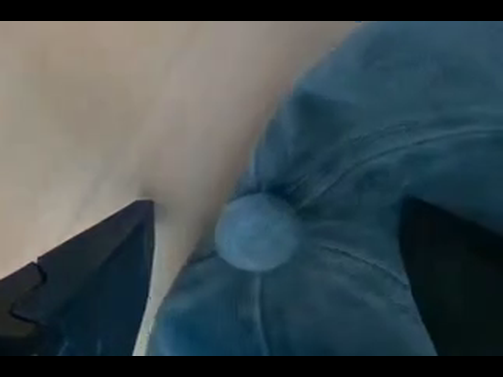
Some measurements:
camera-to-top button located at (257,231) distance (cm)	9.2
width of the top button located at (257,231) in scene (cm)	1.6
